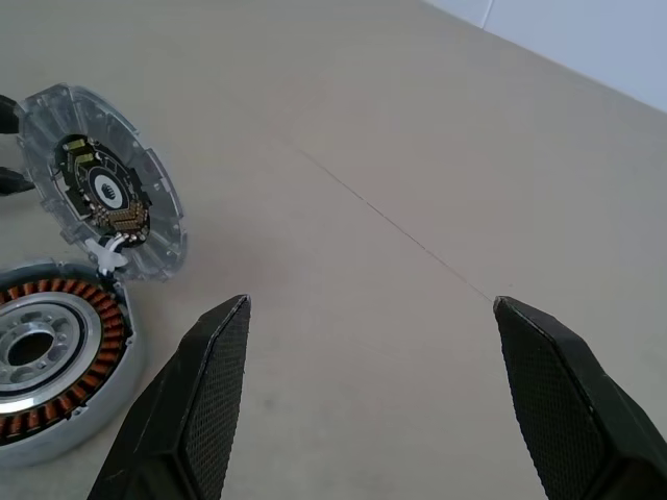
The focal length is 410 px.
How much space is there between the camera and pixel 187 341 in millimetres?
81

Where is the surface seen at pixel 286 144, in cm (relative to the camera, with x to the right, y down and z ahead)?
(-3.5, -8.4, 33.6)

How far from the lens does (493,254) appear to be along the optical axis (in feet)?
0.921

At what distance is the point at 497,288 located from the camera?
0.854 ft

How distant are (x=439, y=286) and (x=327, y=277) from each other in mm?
70

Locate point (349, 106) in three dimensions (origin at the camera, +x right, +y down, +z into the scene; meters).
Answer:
(0.020, -0.134, 0.392)

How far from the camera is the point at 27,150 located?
183 millimetres

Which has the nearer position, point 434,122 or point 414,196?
point 414,196

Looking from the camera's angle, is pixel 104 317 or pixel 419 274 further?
pixel 419 274

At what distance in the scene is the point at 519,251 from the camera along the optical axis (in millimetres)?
285

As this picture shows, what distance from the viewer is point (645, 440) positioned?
61 mm

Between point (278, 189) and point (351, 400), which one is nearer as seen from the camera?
point (351, 400)

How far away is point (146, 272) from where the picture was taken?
0.636 feet

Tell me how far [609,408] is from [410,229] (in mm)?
225

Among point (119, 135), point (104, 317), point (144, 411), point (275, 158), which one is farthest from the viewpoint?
point (275, 158)

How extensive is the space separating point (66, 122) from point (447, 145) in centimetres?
29.5

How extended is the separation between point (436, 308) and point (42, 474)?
0.206m

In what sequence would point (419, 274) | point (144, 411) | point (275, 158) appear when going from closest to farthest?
point (144, 411)
point (419, 274)
point (275, 158)

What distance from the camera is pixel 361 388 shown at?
205 mm

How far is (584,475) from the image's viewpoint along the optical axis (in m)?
0.066

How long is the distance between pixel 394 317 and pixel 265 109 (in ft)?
0.751

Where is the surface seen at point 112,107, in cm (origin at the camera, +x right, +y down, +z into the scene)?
(-8.2, -5.3, 15.3)

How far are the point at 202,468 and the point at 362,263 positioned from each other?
0.202 metres
